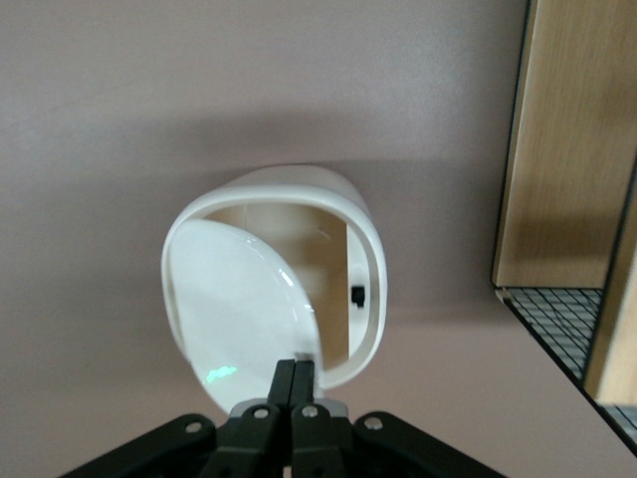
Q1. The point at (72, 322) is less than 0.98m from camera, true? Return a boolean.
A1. True

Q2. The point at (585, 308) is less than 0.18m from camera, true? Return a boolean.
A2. False

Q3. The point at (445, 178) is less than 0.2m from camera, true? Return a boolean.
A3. False

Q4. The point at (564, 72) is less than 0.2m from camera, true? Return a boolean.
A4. False

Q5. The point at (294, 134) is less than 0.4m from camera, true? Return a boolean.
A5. True

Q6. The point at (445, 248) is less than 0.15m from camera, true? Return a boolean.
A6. False

